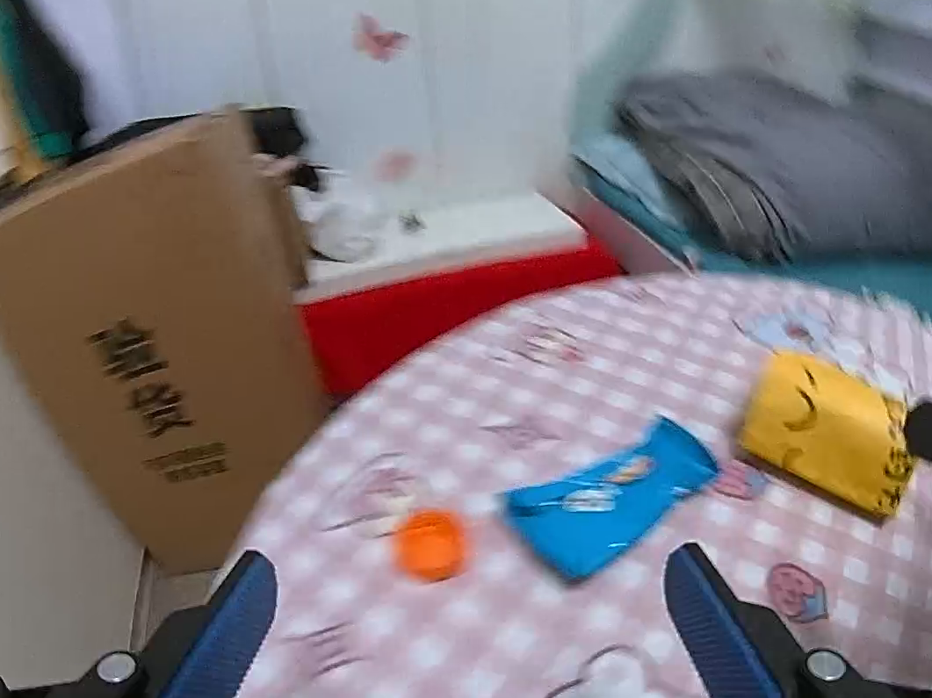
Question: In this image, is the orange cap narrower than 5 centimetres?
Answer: yes

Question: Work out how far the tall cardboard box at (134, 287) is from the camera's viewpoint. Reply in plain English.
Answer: From the lens, the tall cardboard box at (134, 287) is about 63.9 centimetres away.

